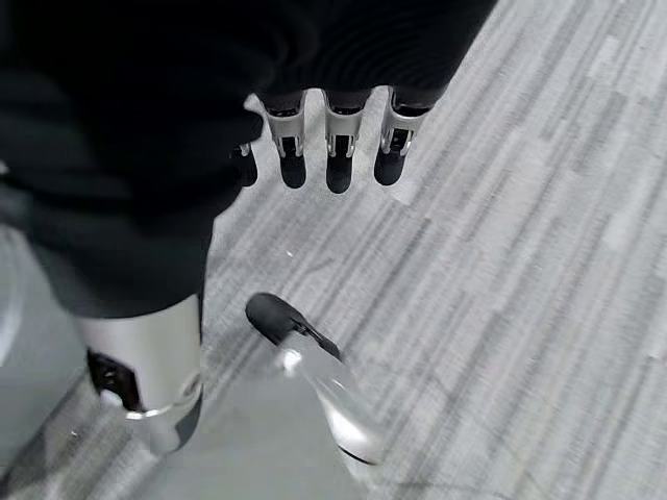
Let me know how far beyond the spot at pixel (28, 448) the spot at pixel (619, 40) sits along the viewing direction.
(A) 10.0 inches
(B) 5.4 inches
(C) 18.6 inches
(D) 34.6 inches
B
The spot at pixel (263, 202) is how far from the camera?
(A) 15.8 inches
(B) 23.1 inches
B
Tell me the distance between the spot at pixel (28, 448) and the spot at pixel (402, 22).
(A) 27.8 inches
(B) 44.9 inches
A
Farther one, the spot at pixel (16, 431) or the spot at pixel (514, 41)?
(A) the spot at pixel (514, 41)
(B) the spot at pixel (16, 431)
A
How far is the spot at pixel (402, 22) from where the picture was taken?
(A) 2.5 inches
(B) 1.6 inches
A
need distance the spot at pixel (458, 235) to the spot at pixel (619, 40)
(A) 6.5 inches
(B) 11.6 inches
(C) 20.8 inches
C
Depth to the spot at pixel (458, 235), please.
(A) 6.4 inches
(B) 22.6 inches
(C) 3.4 inches
(D) 12.0 inches
B
